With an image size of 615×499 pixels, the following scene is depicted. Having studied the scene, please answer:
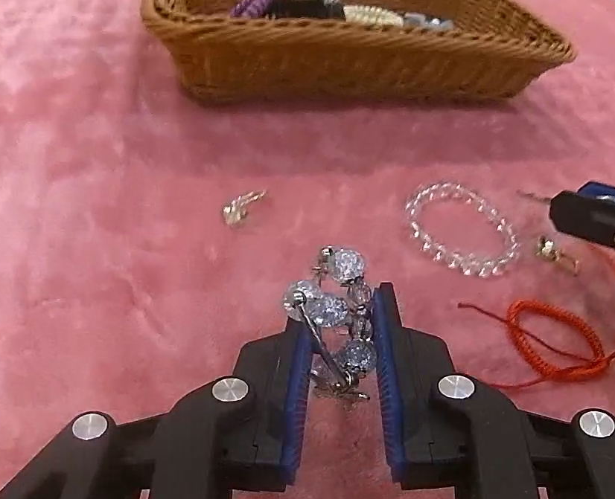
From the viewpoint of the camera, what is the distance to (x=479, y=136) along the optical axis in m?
0.27

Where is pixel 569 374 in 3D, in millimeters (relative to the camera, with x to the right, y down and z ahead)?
(101, 53, 155)

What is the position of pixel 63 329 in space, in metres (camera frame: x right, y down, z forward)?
(-0.086, 0.031, 0.144)

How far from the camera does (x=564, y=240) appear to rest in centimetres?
21.1

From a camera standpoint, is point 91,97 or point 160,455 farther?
point 91,97

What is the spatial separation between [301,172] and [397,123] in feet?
0.26

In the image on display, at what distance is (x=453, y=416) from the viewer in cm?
7.2

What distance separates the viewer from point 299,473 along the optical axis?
0.413ft

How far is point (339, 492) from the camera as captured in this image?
0.12 metres

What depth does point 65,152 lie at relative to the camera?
0.669 feet

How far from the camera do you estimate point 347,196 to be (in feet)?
0.69

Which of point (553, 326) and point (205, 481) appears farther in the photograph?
point (553, 326)

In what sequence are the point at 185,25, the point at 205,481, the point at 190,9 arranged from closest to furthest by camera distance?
the point at 205,481 < the point at 185,25 < the point at 190,9

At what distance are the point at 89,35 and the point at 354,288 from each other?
0.31m

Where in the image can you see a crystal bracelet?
(336,291)

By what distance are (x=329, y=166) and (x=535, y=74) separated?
0.17 meters

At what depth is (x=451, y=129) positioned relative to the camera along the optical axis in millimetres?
268
